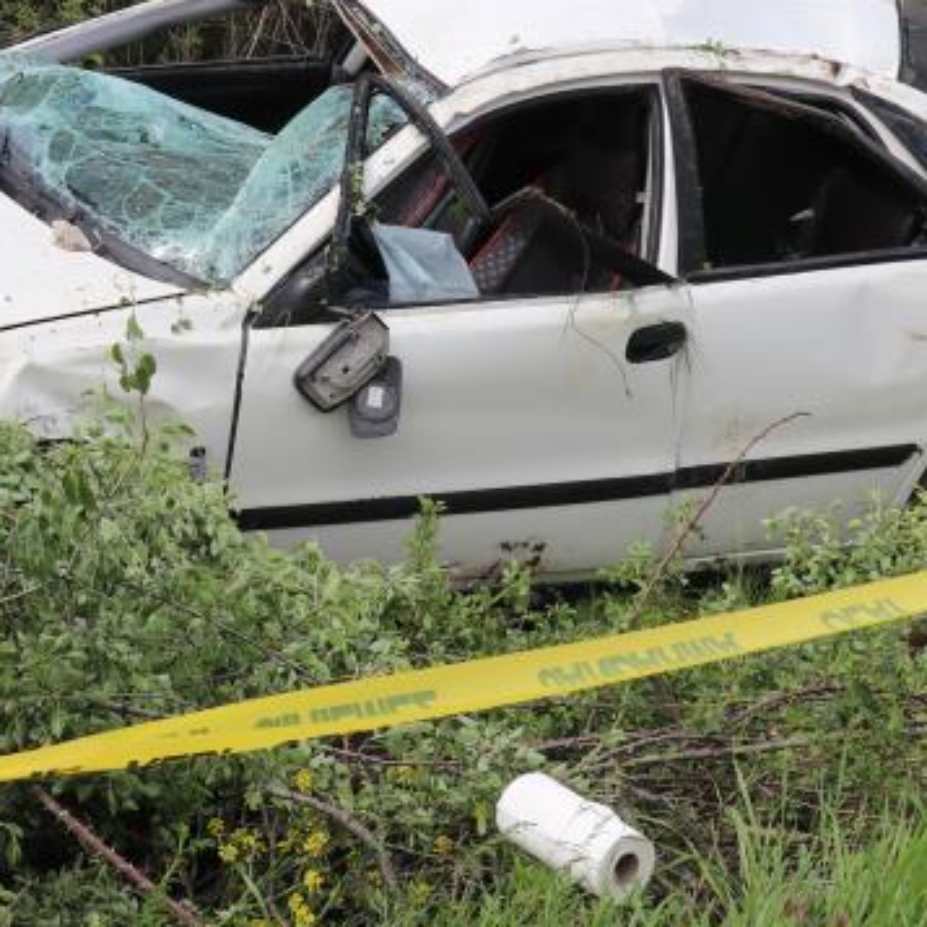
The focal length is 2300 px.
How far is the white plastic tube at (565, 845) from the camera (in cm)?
349.6
